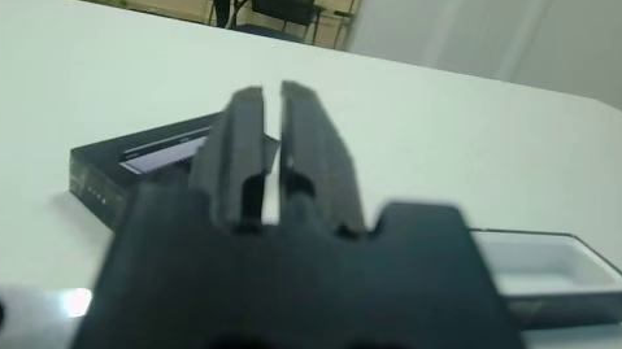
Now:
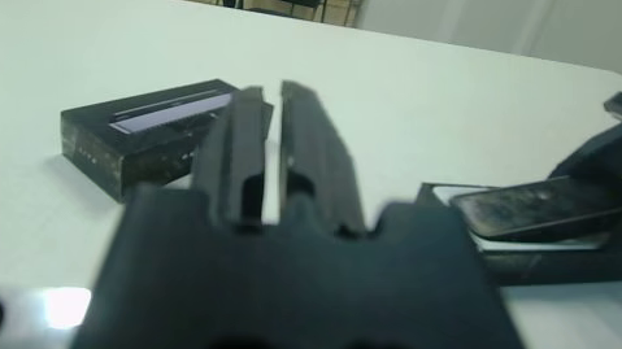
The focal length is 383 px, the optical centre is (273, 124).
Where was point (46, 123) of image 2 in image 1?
[51, 156]
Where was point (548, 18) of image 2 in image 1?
[533, 42]
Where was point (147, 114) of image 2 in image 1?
[156, 152]
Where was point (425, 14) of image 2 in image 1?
[414, 35]
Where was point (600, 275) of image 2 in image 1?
[596, 319]
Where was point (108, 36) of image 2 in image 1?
[109, 60]
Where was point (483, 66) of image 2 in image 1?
[475, 95]
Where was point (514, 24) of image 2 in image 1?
[500, 47]
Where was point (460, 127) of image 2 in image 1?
[456, 160]
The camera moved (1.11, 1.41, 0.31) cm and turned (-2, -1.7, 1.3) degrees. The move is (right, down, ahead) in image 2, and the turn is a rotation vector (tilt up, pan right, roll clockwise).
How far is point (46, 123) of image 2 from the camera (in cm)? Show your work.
Same point in image 1: (51, 156)
Lens distortion: small
With the camera's turn undone = (51, 156) rotated by (2, 1.7, -1.3) degrees = (67, 147)
Shift in y = 147 − 123 = 24 px
Pixels from centre = 147 − 124 = 23 px
Depth = (focal length × move down − pixels from centre × move ahead) ÷ shift = (383 × 1.41 − 23 × 0.31) ÷ 24 = (540.03 − 7.13) ÷ 24 = 532.9 ÷ 24 = 22.2 cm
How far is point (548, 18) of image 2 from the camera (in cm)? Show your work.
Same point in image 1: (533, 42)
Lens distortion: small
With the camera's turn undone = (533, 42) rotated by (2, 1.7, -1.3) degrees = (550, 20)
Shift in x = 550 − 548 = 2 px, too small to triangulate
Depth by eye ≈ 286.7 cm
